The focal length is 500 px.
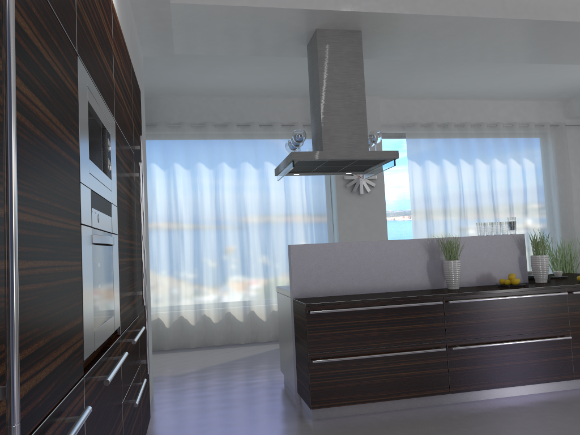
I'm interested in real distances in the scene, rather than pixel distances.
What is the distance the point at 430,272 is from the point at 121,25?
10.2 feet

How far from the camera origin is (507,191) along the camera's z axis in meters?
7.89

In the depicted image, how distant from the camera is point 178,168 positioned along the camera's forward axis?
6989mm

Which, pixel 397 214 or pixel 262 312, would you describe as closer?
pixel 262 312

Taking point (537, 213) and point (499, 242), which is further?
point (537, 213)

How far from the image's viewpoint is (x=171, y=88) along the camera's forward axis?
6.71m

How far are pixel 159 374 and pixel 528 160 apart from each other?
6.42 m

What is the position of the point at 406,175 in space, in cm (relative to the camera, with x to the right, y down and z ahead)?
(182, -65, 783)

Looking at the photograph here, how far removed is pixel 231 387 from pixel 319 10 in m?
3.44

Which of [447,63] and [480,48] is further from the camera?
[447,63]

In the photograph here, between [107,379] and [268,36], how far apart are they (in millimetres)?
3648

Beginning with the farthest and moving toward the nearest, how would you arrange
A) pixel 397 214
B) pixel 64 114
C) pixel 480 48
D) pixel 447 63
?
pixel 397 214
pixel 447 63
pixel 480 48
pixel 64 114

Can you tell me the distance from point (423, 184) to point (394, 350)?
4.30 meters

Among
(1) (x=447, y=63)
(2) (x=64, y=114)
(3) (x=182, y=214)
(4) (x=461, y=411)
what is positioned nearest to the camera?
(2) (x=64, y=114)

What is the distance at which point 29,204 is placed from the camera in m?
1.06

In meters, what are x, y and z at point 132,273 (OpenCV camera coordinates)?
(-0.89, 0.32, 2.82)

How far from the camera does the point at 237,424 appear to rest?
3681 millimetres

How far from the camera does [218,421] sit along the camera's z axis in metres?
3.78

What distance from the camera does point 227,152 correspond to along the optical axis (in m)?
7.12

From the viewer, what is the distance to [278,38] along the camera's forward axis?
15.2 feet

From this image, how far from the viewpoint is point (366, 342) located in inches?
148

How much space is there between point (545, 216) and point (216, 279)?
5309 millimetres

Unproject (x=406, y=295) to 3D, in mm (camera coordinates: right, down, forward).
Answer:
(908, 612, 3920)
